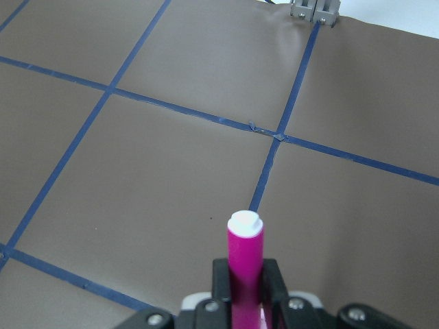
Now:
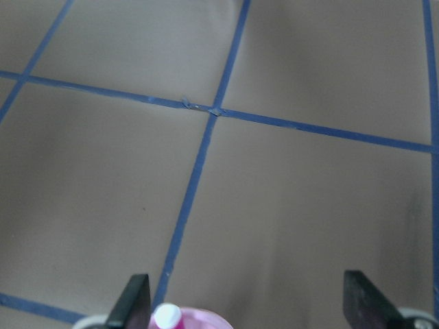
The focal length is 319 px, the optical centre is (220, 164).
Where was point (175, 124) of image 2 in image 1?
[242, 145]
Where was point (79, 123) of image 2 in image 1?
[157, 135]
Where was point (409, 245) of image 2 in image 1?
out of view
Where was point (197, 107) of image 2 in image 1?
[262, 131]
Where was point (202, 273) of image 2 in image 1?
hidden
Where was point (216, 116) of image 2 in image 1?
[279, 141]
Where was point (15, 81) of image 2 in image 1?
[103, 91]
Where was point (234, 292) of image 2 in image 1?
hidden
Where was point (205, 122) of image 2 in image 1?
[269, 145]
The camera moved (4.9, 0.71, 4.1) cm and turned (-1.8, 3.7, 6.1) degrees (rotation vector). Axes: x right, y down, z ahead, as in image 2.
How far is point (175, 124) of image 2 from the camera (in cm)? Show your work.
Same point in image 1: (242, 145)
Lens distortion: small
With the camera's turn undone = (242, 145) rotated by (1.8, -3.7, -6.1) degrees = (219, 134)
Disparity in x = 219 − 175 = 44 px
Pixels from centre = 219 − 220 = -1 px
Depth = (focal length × move right − pixels from centre × move ahead) ÷ disparity = (319 × 4.9 − (-1) × 4.1) ÷ 44 = (1563.1 − (-4.1)) ÷ 44 = 1567.2 ÷ 44 = 35.6 cm
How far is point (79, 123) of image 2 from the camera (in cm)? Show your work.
Same point in image 1: (157, 135)
Lens distortion: small
With the camera's turn undone = (157, 135) rotated by (1.8, -3.7, -6.1) degrees = (132, 132)
Disparity in x = 132 − 79 = 53 px
Pixels from centre = 132 − 220 = -88 px
Depth = (focal length × move right − pixels from centre × move ahead) ÷ disparity = (319 × 4.9 − (-88) × 4.1) ÷ 53 = (1563.1 − (-360.8)) ÷ 53 = 1923.9 ÷ 53 = 36.3 cm
